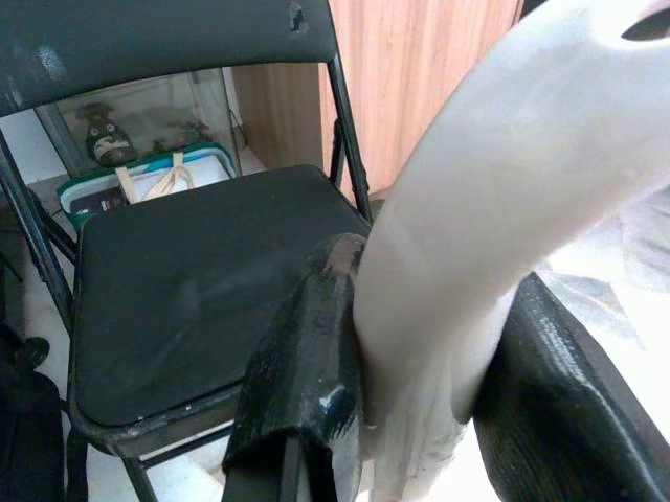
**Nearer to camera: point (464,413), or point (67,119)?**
Between point (464,413) and point (67,119), the one that comes first in depth is point (464,413).

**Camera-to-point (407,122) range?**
From the look of it, point (407,122) is 107.3 centimeters from the camera.

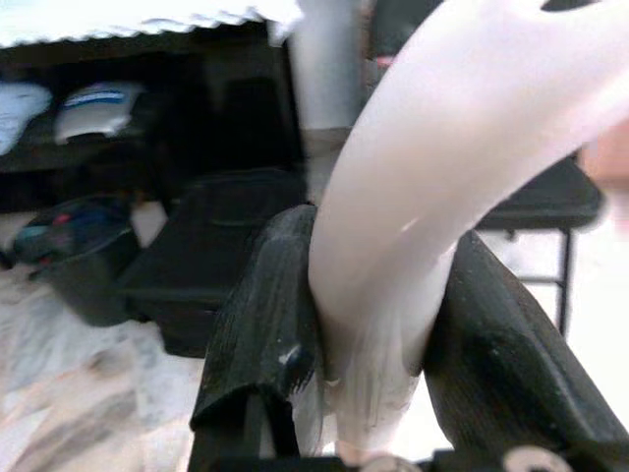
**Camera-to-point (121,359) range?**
From the look of it, point (121,359) is 98.5 centimeters from the camera.

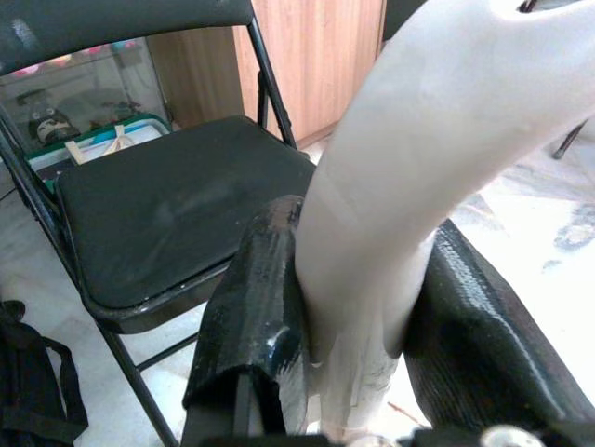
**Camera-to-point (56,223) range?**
From the look of it, point (56,223) is 53.4 centimeters from the camera.

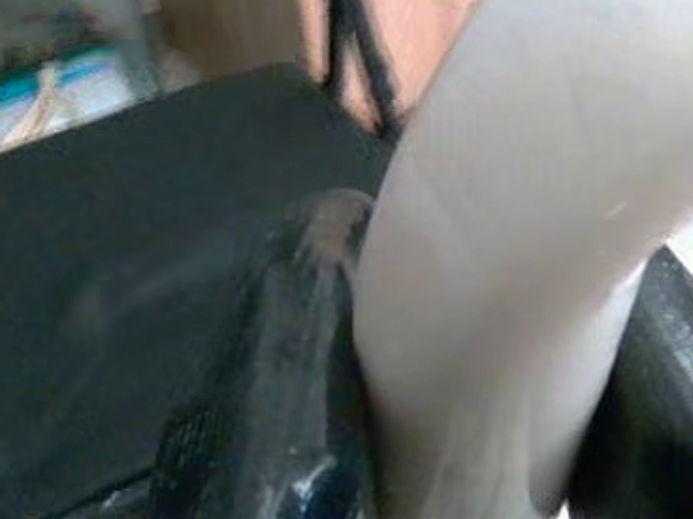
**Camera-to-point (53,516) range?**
From the look of it, point (53,516) is 39.2 centimeters from the camera.

